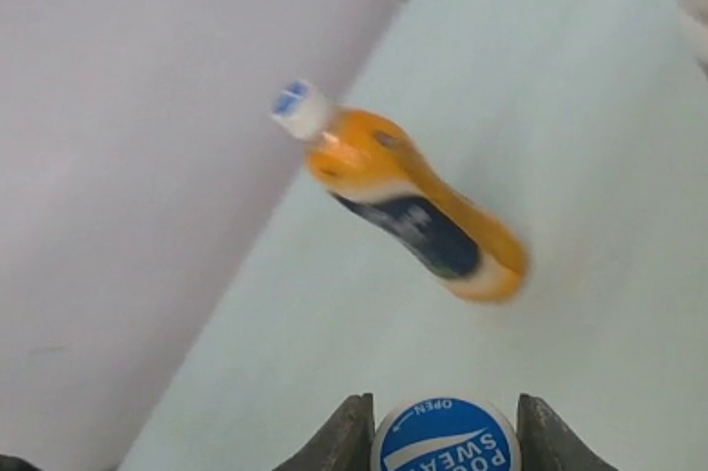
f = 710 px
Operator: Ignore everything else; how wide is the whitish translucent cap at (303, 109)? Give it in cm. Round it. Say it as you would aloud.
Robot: Three centimetres.
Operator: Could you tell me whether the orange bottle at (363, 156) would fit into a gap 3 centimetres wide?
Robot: No.
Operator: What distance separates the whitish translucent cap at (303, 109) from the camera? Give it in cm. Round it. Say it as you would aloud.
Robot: Forty centimetres.
